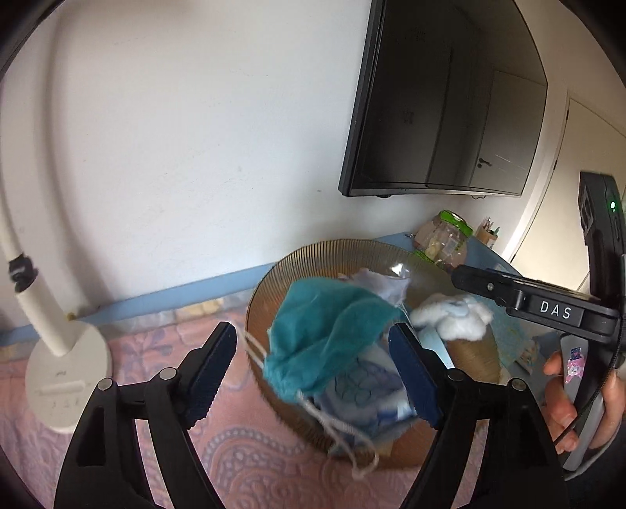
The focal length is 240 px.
Input: Distance of the surface at (333, 113) relative to the surface at (224, 411)?
Output: 0.368 meters
Input: Do you think the surface at (224, 411) or the surface at (247, 296) is closer to the camera?
Output: the surface at (224, 411)
Input: Which is the more faraway one, the surface at (333, 113) or the surface at (202, 82)?
Output: the surface at (333, 113)
